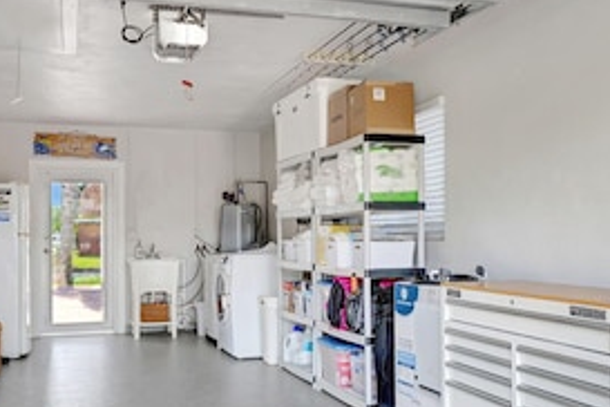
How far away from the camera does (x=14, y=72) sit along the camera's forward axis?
535 cm

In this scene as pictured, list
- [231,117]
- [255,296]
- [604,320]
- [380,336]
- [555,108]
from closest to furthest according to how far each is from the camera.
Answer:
[604,320] < [555,108] < [380,336] < [255,296] < [231,117]

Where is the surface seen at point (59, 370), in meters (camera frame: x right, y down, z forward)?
(-2.25, 1.52, 5.56)

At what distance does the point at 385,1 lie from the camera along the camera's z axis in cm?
370

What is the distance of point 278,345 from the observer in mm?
5900

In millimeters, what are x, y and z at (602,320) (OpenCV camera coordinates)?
(1060, 428, 2356)

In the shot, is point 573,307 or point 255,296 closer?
point 573,307

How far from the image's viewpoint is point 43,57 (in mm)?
4886

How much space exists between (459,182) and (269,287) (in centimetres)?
273

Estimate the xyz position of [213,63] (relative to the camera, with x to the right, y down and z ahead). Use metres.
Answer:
(-0.76, -1.13, 5.19)

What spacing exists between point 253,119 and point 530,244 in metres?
4.72

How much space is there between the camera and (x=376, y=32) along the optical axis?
4698mm

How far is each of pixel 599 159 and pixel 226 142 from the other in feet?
19.4

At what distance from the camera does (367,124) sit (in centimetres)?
438

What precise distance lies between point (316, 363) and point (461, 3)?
2777 millimetres

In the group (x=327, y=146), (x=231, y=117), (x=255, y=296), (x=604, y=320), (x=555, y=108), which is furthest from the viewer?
(x=231, y=117)

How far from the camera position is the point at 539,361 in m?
2.67

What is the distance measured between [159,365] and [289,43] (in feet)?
10.3

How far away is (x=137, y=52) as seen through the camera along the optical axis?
488 centimetres

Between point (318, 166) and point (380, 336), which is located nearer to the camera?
point (380, 336)

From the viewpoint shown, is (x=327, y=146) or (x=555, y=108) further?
(x=327, y=146)

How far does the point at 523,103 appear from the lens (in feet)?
12.1

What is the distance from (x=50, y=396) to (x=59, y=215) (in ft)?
12.1
